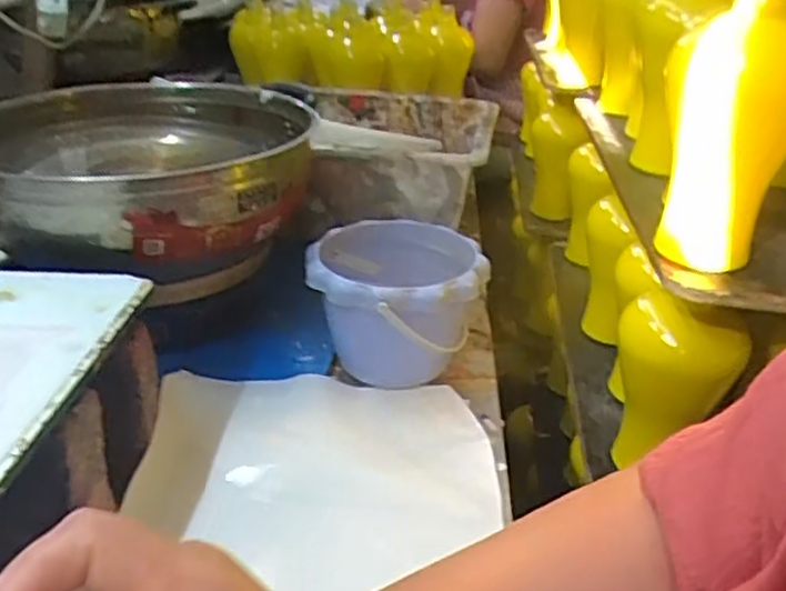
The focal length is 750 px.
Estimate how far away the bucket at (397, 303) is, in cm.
70.4
